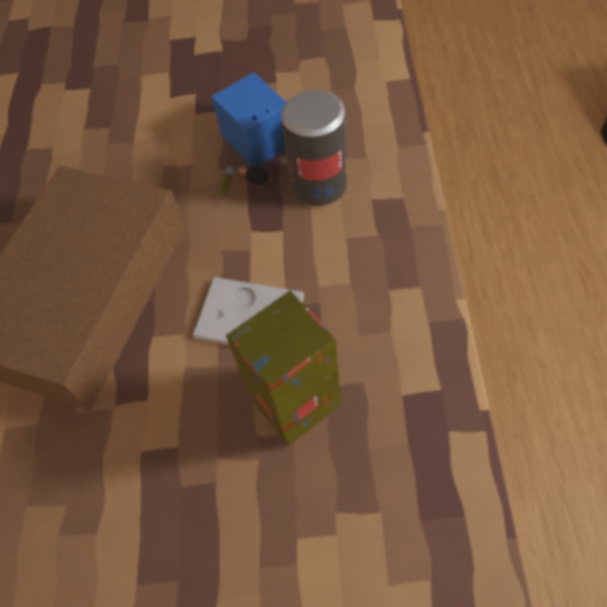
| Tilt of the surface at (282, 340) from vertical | 90° |
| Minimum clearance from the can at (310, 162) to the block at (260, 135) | 42 mm |
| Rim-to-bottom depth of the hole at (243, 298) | 4 mm |
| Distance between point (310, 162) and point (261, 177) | 97 mm |
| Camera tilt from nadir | 30° |
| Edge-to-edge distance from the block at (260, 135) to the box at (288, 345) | 270 mm |
